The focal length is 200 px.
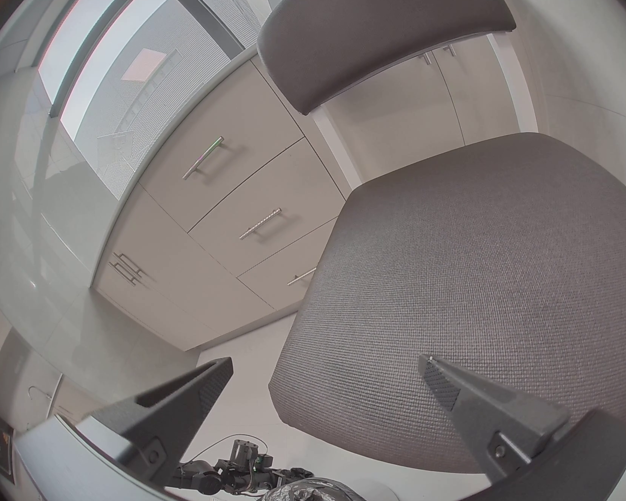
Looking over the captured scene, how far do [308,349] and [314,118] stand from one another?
14.30 inches

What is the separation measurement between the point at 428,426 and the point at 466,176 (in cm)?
24.6

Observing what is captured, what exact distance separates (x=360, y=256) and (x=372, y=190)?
156 mm

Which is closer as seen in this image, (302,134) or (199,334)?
(302,134)

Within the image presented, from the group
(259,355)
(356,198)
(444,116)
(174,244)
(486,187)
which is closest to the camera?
(486,187)

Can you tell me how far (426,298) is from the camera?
0.12 meters

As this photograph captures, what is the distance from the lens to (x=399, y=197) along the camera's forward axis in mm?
233

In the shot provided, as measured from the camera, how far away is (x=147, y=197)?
47.7 centimetres

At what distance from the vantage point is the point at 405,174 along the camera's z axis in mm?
274

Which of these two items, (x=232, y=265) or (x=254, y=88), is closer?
(x=254, y=88)

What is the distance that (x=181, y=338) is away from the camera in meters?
0.91

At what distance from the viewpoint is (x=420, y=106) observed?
1.210 ft

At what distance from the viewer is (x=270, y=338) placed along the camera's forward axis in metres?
0.84

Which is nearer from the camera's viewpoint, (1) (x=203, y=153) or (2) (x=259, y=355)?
(1) (x=203, y=153)

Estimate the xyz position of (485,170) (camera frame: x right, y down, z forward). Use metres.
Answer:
(0.199, -0.097, 0.170)

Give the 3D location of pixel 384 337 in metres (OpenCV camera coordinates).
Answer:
(0.046, 0.055, 0.113)

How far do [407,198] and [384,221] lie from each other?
1.87 inches

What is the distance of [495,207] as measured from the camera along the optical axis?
12.8cm

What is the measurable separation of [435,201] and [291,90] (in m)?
0.28

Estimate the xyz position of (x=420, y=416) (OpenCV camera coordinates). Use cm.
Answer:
(5.2, 8.0, 6.7)

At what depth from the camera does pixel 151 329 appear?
33.96 inches

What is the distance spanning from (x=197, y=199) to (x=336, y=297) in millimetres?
510

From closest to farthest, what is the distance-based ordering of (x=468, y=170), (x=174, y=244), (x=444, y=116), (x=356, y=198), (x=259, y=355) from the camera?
(x=468, y=170), (x=356, y=198), (x=444, y=116), (x=174, y=244), (x=259, y=355)
